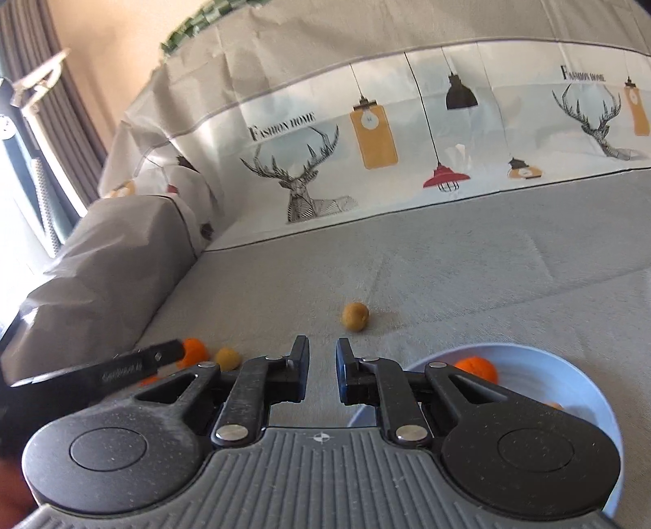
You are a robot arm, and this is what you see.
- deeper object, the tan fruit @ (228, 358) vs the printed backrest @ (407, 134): the printed backrest
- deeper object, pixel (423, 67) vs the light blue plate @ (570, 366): pixel (423, 67)
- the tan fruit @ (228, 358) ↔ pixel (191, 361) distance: 46mm
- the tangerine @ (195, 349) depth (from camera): 309mm
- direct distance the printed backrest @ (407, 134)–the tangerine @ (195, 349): 460mm
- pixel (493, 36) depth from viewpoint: 351mm
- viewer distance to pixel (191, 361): 301mm
